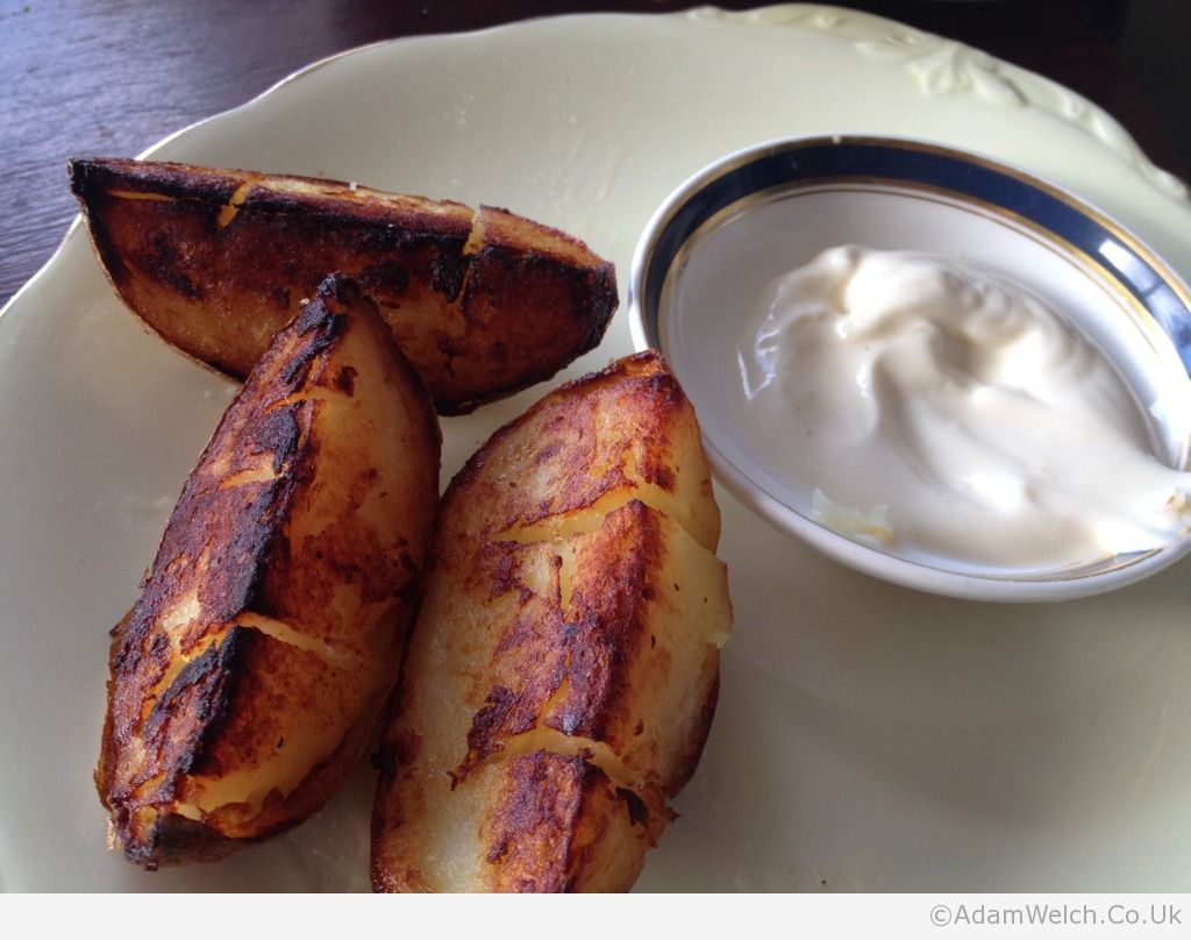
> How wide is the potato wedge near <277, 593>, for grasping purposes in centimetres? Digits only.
3.5
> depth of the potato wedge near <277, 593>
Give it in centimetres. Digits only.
21.3
